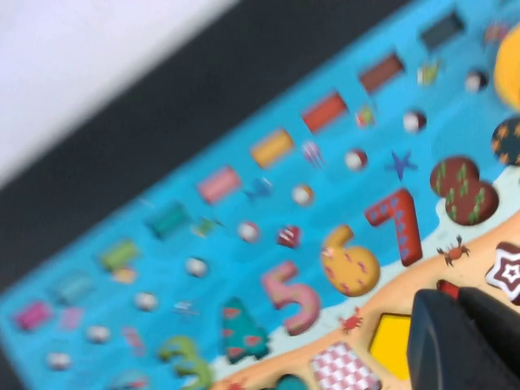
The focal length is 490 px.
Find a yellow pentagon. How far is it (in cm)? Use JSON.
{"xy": [392, 340], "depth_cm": 28.3}
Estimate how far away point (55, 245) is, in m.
0.336
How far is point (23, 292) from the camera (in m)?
0.336
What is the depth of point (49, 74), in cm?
32.9
